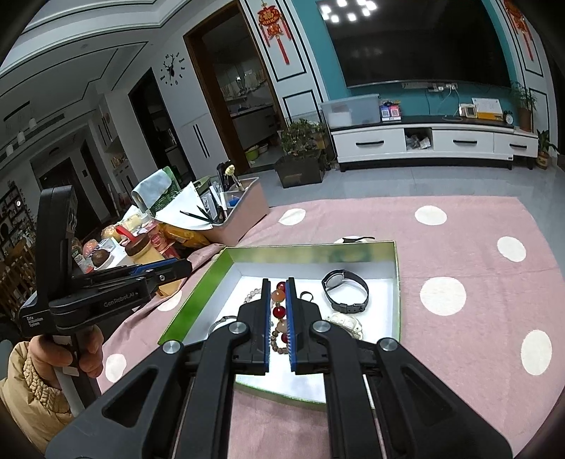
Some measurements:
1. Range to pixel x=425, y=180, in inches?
About 51.3 inches
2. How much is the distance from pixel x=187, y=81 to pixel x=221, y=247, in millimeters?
About 2726 millimeters
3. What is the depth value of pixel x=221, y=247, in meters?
About 0.511 meters
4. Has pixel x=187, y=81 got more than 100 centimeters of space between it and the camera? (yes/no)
Yes
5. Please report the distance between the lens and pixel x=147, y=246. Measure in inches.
About 15.1 inches
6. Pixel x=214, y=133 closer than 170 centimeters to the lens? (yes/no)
No
